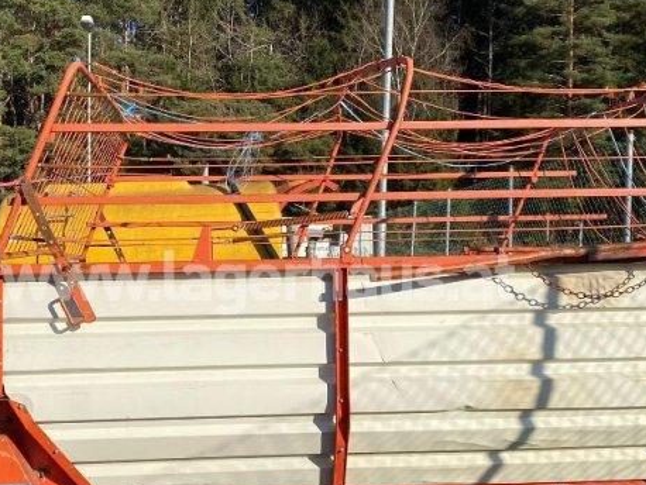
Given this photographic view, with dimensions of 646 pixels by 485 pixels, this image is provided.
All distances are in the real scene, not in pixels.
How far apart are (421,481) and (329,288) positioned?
1.05 m

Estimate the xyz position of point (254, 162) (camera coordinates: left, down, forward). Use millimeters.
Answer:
(433, -499, 5137)

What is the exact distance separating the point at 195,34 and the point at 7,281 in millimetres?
29741

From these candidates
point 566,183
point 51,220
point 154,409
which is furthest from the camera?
point 566,183

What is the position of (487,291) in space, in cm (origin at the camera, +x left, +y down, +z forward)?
(-72, 22, 368)

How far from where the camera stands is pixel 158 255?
246 inches

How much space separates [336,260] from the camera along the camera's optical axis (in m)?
3.54

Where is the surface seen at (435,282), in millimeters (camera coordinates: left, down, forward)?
(-489, 179, 3638)

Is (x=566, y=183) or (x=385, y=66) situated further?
(x=566, y=183)

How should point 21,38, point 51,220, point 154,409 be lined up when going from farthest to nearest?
point 21,38, point 51,220, point 154,409

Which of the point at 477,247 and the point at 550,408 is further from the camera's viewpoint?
the point at 477,247

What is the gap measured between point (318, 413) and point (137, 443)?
80cm

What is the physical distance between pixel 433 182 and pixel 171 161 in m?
9.79

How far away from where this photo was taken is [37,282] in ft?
11.0

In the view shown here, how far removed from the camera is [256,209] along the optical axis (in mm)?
6639

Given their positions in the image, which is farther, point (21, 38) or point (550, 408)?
point (21, 38)

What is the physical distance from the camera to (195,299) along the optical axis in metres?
3.48

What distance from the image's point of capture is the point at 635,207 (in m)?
7.17

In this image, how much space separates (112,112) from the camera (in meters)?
5.15

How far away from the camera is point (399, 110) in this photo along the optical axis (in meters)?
3.40

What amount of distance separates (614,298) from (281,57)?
91.6 feet

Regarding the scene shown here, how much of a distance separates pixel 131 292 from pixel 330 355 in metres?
0.91

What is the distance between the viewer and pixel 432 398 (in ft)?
12.0
